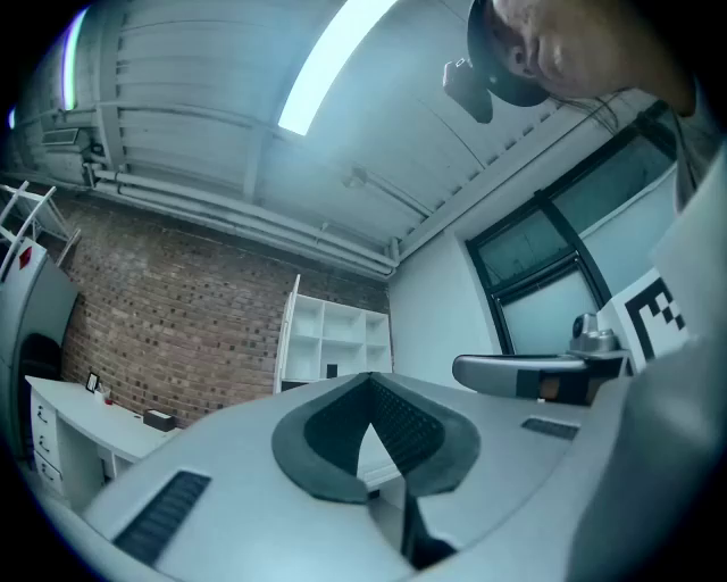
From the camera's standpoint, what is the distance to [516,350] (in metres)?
1.12

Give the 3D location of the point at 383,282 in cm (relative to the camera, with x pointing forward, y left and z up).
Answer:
(244.8, -25.8, 9.8)

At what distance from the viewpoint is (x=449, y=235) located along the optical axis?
1.68 m

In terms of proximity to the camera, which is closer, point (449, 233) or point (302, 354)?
point (302, 354)

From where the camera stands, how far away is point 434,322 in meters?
1.62

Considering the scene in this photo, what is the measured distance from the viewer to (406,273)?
2172 millimetres

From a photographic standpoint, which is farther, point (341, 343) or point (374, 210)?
point (374, 210)

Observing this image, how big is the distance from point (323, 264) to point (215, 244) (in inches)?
46.67

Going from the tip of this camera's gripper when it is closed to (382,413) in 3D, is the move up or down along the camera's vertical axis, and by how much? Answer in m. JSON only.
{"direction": "down", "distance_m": 0.023}

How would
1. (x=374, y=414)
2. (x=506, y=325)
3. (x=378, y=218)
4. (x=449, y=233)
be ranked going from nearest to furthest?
1. (x=374, y=414)
2. (x=506, y=325)
3. (x=449, y=233)
4. (x=378, y=218)

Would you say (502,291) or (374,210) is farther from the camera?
(374,210)

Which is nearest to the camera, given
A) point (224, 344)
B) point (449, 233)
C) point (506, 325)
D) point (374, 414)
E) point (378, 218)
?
point (374, 414)

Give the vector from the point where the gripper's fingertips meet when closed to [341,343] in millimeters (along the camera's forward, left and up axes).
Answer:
(1351, 221, -429)

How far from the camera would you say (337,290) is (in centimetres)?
195.3

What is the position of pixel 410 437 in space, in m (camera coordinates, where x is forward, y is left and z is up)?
(0.066, -0.022, -0.072)

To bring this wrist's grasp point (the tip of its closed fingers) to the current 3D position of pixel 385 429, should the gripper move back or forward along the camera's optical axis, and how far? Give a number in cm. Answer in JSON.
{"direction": "back", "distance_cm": 2.4}

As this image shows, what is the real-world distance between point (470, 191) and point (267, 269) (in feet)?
7.16

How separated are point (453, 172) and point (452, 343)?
1631 millimetres

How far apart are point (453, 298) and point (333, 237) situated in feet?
4.25

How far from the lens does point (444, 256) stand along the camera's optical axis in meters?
1.70

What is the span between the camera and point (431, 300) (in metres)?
1.72

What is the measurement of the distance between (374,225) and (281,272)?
1196mm

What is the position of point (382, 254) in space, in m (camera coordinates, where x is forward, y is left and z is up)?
(2.326, -0.232, 0.487)

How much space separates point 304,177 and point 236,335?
1553 millimetres

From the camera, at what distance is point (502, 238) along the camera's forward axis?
1.53m

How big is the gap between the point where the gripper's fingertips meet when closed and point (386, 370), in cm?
158.9

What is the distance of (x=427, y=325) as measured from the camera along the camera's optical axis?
1.68 meters
